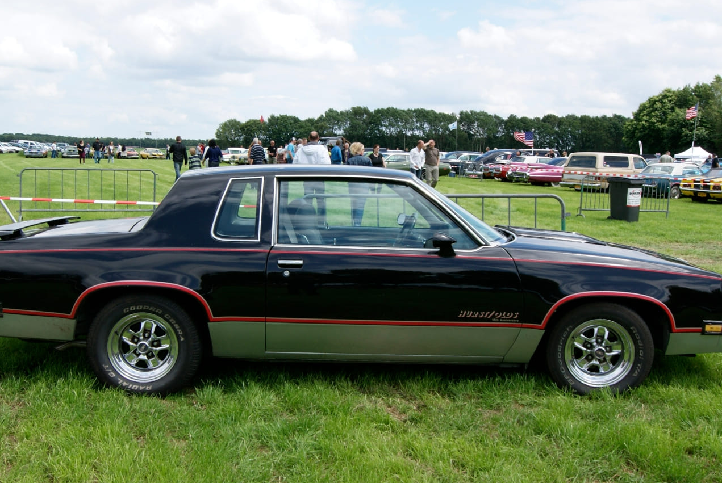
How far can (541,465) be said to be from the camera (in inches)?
125

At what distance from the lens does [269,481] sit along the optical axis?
3027 mm

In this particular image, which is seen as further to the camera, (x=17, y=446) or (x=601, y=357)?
(x=601, y=357)

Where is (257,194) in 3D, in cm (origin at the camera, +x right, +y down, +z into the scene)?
(-71, -32, 412)

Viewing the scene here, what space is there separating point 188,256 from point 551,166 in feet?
89.3

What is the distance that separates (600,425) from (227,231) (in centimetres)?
260

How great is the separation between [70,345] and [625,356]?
376 cm

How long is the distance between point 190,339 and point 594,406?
2607 millimetres

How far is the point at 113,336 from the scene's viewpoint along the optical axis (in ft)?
12.9

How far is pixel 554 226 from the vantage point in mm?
13446

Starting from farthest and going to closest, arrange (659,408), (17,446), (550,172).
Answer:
1. (550,172)
2. (659,408)
3. (17,446)

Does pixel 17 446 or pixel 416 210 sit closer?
pixel 17 446

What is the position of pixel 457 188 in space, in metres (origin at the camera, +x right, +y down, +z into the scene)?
(4.02, -2.22, 25.61)

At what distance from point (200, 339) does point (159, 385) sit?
1.29 ft

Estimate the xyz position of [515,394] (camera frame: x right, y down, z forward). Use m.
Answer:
(1.02, 1.01, 4.07)

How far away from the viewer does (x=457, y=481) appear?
3.05 m

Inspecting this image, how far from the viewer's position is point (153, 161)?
186 ft

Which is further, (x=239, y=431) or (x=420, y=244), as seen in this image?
(x=420, y=244)

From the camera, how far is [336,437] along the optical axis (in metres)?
3.44

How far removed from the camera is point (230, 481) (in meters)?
2.98

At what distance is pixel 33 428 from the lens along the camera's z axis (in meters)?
3.43

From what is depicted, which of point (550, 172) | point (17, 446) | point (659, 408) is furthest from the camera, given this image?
point (550, 172)

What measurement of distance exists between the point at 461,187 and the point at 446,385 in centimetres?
2301
